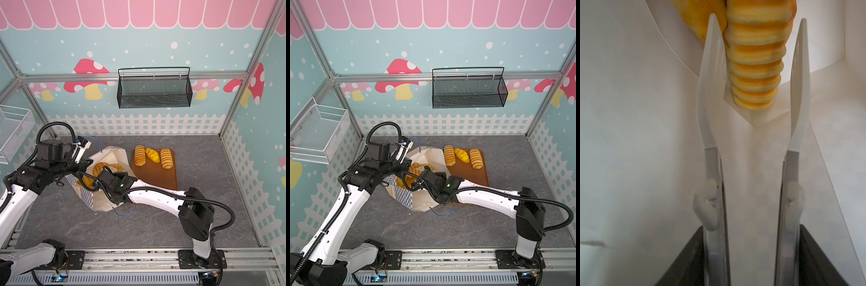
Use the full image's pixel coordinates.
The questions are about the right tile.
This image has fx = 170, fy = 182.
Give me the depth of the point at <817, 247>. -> Approx. 69 mm.
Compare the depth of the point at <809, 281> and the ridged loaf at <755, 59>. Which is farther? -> The ridged loaf at <755, 59>.
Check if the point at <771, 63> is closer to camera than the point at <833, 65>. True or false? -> True.
